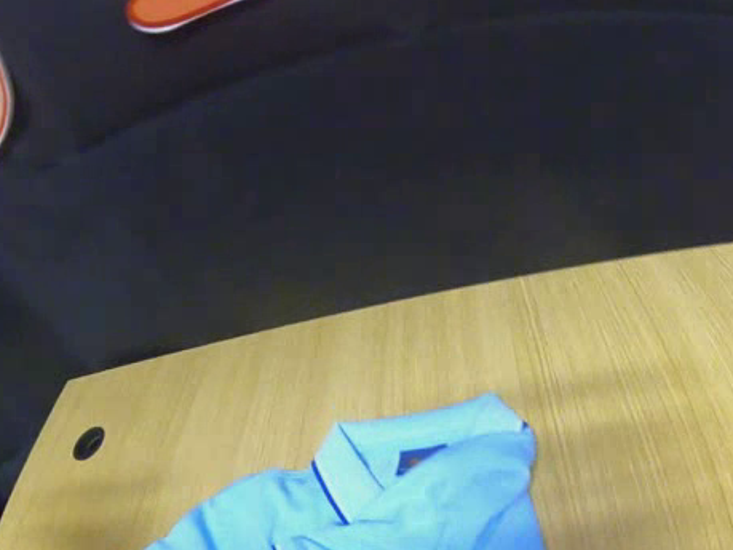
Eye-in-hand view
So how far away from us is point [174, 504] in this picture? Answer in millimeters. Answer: Point [174, 504] sits about 417 mm away.
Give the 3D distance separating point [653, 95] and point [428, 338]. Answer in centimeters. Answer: ~33.4 cm
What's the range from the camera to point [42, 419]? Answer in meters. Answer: About 0.625 m from the camera.
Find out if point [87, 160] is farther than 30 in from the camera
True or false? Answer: False.
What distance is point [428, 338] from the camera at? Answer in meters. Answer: Around 0.498 m.
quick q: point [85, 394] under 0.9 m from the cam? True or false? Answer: True.
